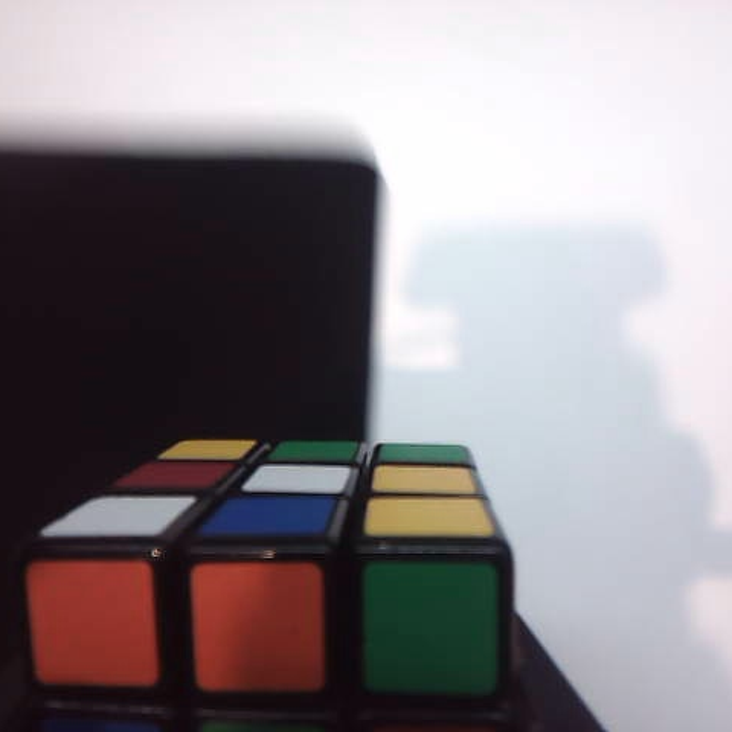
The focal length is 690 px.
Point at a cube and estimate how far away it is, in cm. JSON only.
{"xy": [99, 572], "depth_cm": 7.8}
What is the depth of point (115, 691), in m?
0.08
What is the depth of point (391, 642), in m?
0.08
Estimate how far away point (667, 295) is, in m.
0.23
